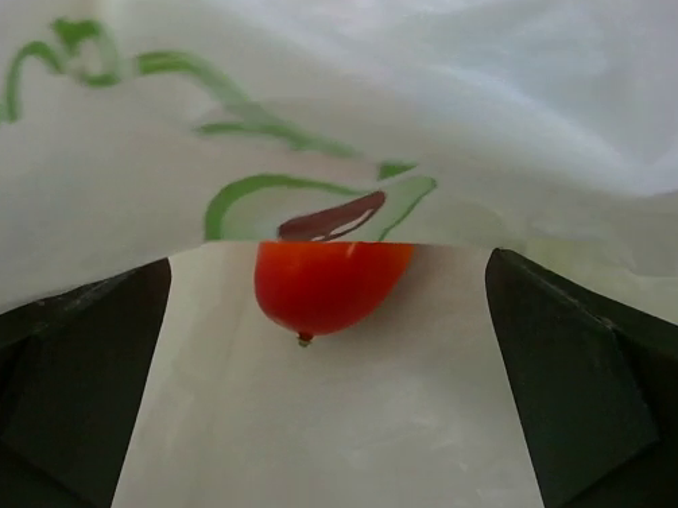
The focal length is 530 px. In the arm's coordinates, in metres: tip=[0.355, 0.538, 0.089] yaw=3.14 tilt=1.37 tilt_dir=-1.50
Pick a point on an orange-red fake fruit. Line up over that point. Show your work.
Orange-red fake fruit: pixel (330, 279)
Where the gripper would land: (397, 324)
Error right in the image ≈ -0.013 m
Error up in the image ≈ 0.008 m
Image right, in the arm's axes = (cos(yaw), sin(yaw)) = (cos(3.14), sin(3.14)) = (-1.000, 0.002)
Image up, in the arm's axes = (-sin(yaw), cos(yaw)) = (-0.002, -1.000)
Move = error right × image right + error up × image up = -0.013 × (-1.000, 0.002) + 0.008 × (-0.002, -1.000) = (0.013, -0.008) m
New position = tip + move = (0.355, 0.538) + (0.013, -0.008) = (0.368, 0.530) m
Distance to move = √(0.013² + (-0.008)²) = 0.015 m
Lined up before moving (within 0.02 m)? 0.015 < 0.02, so yes
